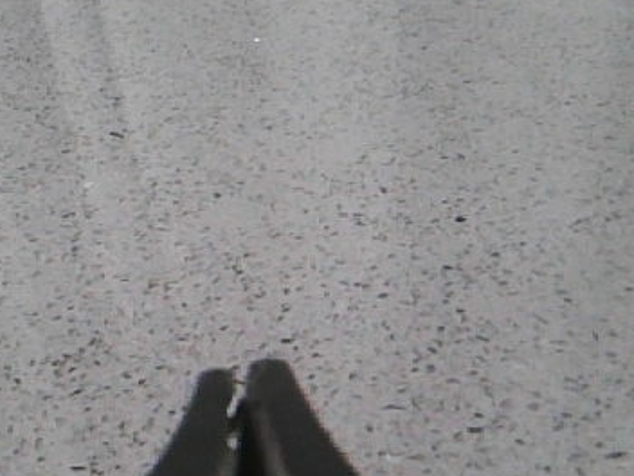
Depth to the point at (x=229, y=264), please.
25.2 centimeters
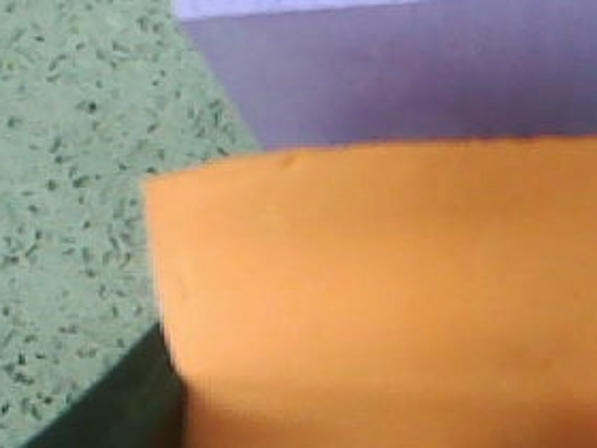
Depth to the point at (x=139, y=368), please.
10.6 centimeters
